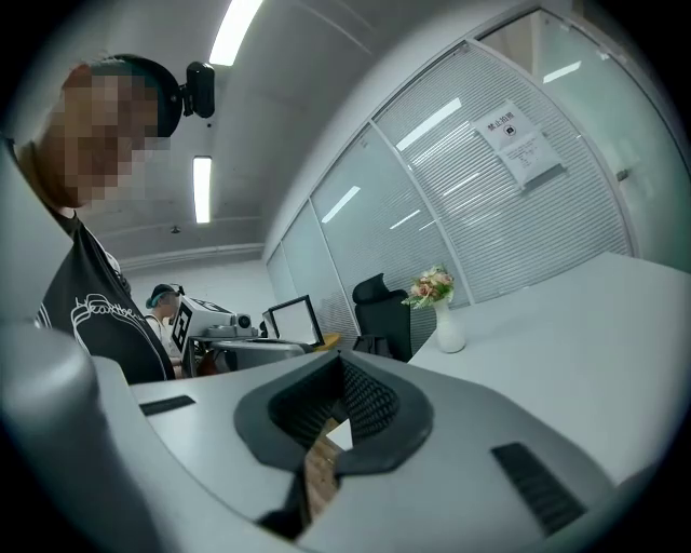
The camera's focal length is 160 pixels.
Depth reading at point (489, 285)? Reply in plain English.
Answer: It's about 2.6ft away.
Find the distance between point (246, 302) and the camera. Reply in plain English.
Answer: Around 10.3ft.
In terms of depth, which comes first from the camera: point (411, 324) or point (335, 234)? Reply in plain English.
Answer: Point (411, 324) is closer.
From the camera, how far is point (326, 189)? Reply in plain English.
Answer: Around 5.6ft.
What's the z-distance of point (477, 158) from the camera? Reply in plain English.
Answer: Its depth is about 2.2ft.
